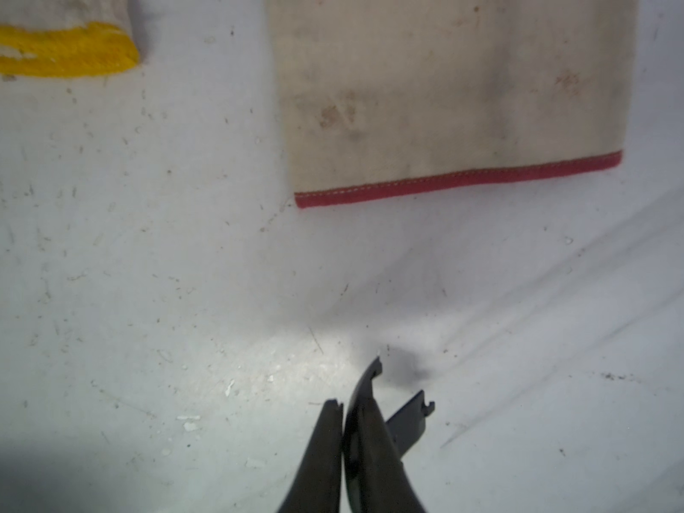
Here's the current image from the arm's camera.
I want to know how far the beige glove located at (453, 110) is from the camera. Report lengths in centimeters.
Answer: About 11cm
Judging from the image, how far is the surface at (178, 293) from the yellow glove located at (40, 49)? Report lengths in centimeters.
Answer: About 9cm
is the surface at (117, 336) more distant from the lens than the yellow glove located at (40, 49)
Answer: Yes
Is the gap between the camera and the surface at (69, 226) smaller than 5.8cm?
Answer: No
